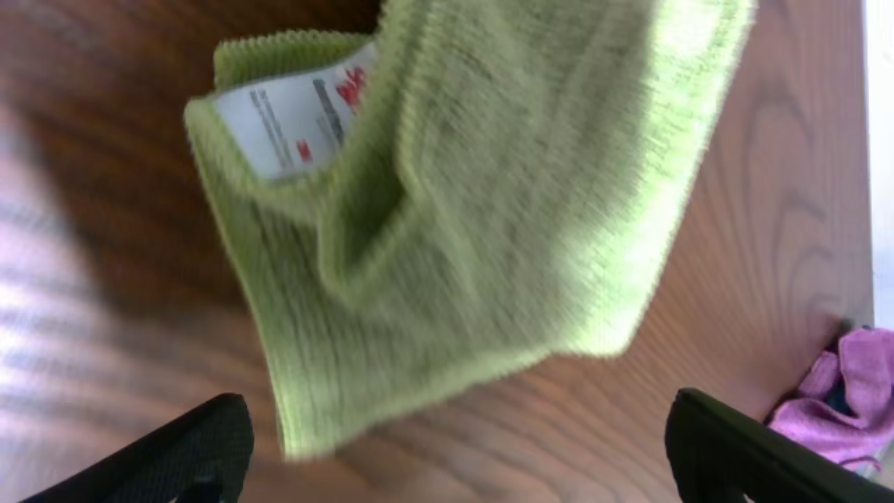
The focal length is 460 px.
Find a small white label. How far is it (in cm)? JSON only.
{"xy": [287, 113], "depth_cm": 9.6}
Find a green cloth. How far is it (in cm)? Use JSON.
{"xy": [389, 228], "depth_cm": 9.9}
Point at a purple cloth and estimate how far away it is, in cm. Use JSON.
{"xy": [845, 438], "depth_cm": 50.0}
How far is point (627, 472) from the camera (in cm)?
33.4
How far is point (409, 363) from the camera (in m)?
0.125
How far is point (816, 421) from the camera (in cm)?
50.3
